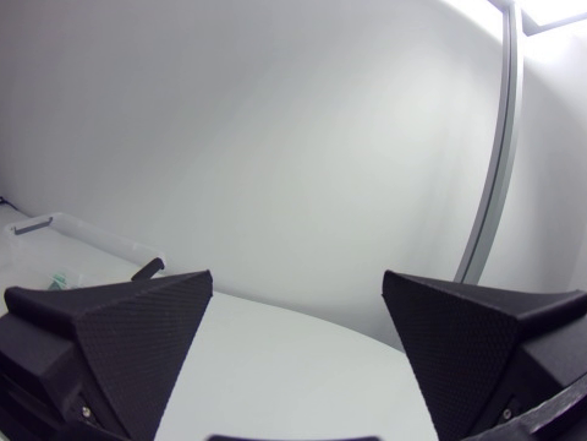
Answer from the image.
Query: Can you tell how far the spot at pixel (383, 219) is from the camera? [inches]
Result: about 31.6in
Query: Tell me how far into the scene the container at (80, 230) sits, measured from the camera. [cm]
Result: about 70.8cm
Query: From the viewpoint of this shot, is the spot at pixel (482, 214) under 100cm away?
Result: yes
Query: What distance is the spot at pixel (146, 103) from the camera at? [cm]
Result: about 66.4cm
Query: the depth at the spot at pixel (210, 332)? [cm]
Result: about 56.8cm
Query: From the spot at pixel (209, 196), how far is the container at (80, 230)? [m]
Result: about 0.475m
